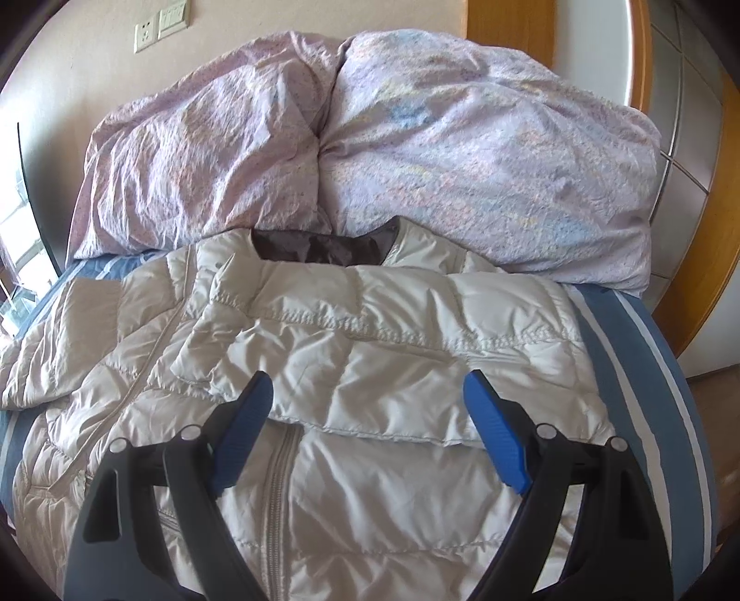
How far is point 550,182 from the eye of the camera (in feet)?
0.902

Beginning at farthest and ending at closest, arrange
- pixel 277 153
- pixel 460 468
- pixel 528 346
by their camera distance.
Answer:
1. pixel 277 153
2. pixel 528 346
3. pixel 460 468

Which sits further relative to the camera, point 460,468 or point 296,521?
point 460,468

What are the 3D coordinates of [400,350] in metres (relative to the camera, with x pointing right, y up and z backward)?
(0.025, -0.037, -0.219)

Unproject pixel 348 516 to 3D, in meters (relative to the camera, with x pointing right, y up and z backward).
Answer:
(-0.011, -0.119, -0.125)

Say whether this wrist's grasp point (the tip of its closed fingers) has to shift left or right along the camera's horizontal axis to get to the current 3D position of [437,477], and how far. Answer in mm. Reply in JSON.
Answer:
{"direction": "right", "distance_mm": 39}

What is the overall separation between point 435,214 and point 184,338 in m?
0.306

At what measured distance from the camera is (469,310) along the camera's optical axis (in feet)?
0.787

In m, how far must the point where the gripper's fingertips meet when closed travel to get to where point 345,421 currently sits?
0.061

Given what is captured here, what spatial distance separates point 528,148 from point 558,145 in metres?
0.046

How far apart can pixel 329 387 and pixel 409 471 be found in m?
0.080

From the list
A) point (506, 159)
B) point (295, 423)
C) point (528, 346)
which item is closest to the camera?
point (295, 423)

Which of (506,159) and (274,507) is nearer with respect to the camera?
(274,507)

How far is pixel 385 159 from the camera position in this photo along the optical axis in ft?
1.072

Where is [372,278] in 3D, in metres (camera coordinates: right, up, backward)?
(0.004, 0.022, -0.263)

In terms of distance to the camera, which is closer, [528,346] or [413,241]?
[528,346]

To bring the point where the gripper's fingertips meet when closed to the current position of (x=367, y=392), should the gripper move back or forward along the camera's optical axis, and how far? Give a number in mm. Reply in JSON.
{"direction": "forward", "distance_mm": 58}

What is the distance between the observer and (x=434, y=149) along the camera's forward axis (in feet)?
1.047

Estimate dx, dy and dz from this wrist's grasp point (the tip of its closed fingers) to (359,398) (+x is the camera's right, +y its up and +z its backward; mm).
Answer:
(-7, -28, -55)

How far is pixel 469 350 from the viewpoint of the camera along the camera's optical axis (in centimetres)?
22.2

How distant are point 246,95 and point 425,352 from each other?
15.60 inches

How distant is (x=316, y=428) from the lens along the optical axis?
0.173 metres

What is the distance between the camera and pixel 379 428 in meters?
0.167

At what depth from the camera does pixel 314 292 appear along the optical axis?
0.803ft

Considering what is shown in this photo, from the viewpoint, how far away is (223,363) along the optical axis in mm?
199

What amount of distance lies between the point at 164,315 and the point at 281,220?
0.606ft

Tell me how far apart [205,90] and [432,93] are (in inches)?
13.35
